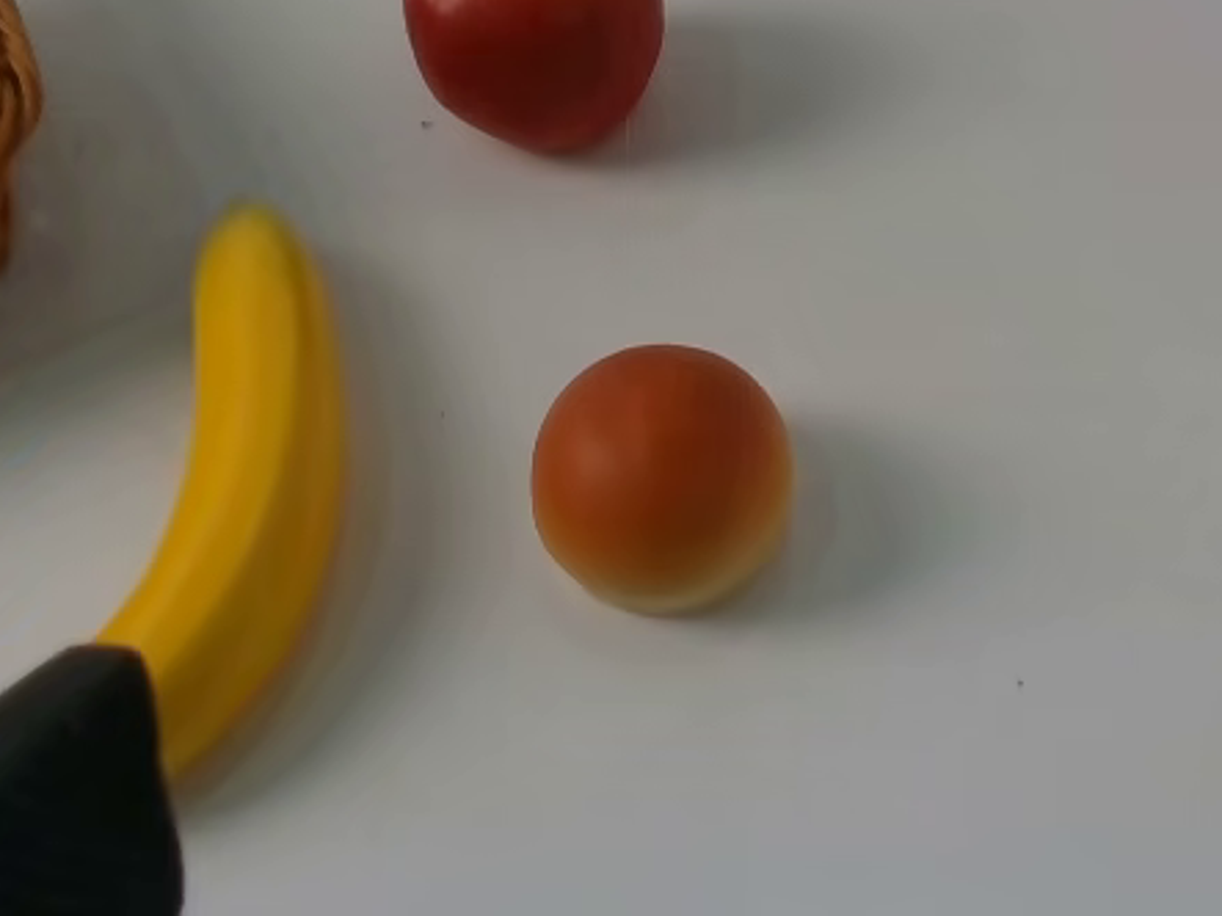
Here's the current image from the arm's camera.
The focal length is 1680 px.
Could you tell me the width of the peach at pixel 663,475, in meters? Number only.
0.065
